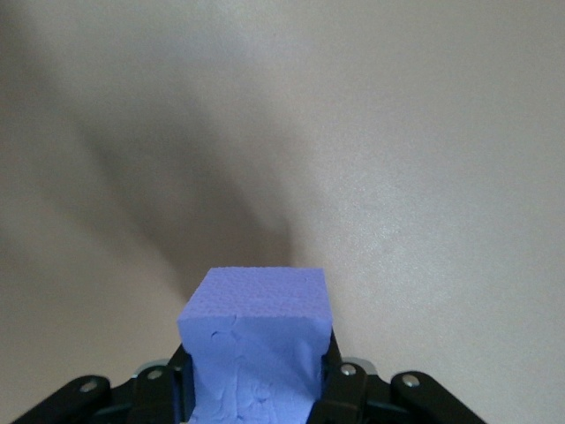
Find the depth of the spot at pixel 137,308. -> 22.9 centimeters
Find the depth of the spot at pixel 476,291. -> 22.3 centimeters
Find the depth of the spot at pixel 33,147. -> 21.6 centimeters
Find the depth of the spot at pixel 70,347. -> 23.4 centimeters
Find the depth of the spot at pixel 344,258. -> 22.2 centimeters
Find the depth of the spot at pixel 49,382. -> 23.8 centimeters
please estimate depth for the spot at pixel 205,25 -> 20.4 centimeters
Straight-line distance, the spot at pixel 70,347 to the spot at pixel 137,308? -> 5.7 centimeters
